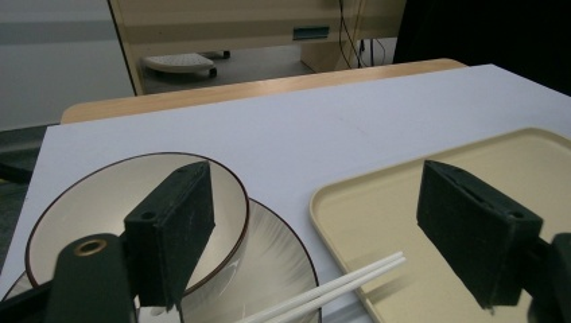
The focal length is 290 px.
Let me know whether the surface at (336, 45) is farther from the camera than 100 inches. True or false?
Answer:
False.
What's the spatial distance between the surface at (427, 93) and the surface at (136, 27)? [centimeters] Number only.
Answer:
114.2
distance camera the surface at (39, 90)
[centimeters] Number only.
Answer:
111.6
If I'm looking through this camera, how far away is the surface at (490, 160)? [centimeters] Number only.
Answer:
34.8
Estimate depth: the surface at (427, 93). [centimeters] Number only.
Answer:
48.7
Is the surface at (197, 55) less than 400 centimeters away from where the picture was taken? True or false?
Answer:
True.
